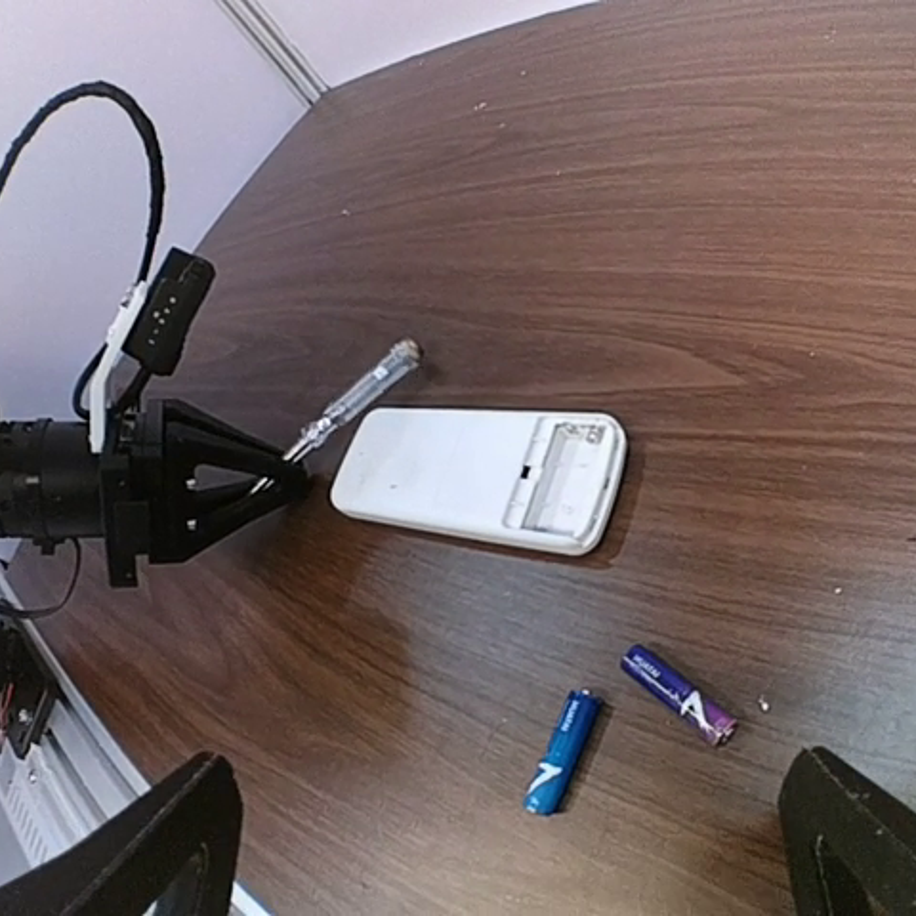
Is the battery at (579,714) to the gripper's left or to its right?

Right.

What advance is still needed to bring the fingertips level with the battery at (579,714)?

82 millimetres.

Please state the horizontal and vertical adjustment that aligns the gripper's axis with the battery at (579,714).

Right: 23 millimetres / down: 67 millimetres.

